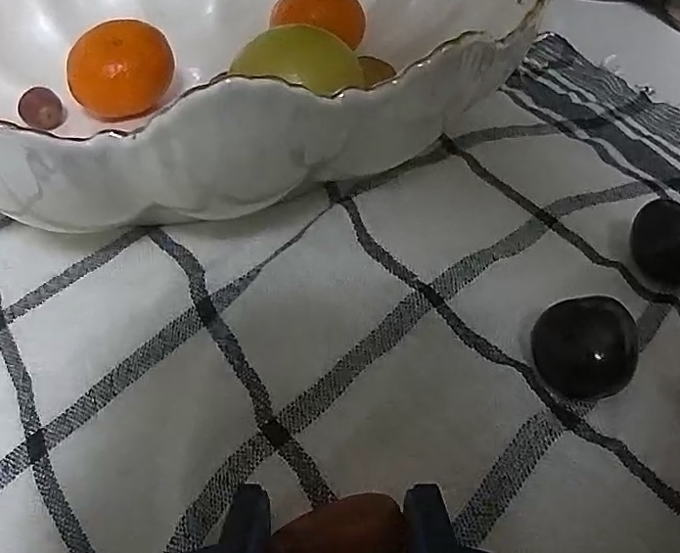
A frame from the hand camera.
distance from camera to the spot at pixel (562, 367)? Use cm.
14.0 centimeters
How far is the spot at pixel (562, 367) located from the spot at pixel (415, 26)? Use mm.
198 millimeters
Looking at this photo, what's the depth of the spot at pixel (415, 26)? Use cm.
27.4 centimeters
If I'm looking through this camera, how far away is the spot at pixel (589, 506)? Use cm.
12.4 centimeters
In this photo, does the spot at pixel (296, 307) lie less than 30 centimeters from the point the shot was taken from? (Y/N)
Y
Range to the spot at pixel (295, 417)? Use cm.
14.4 centimeters
